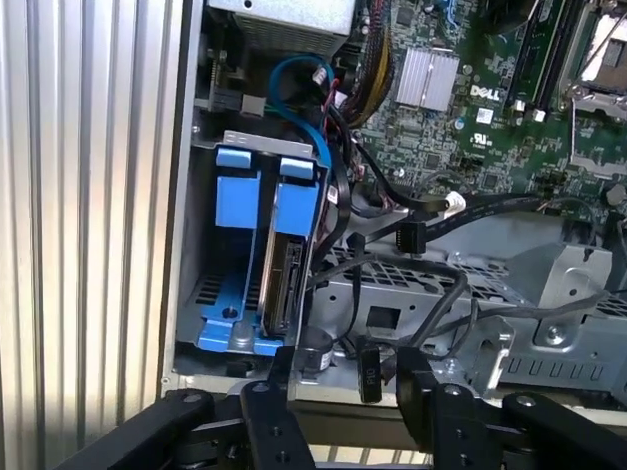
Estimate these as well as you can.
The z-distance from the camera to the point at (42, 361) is 0.39m.
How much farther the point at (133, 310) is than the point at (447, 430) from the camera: 0.29m.
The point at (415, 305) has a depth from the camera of 0.29m.
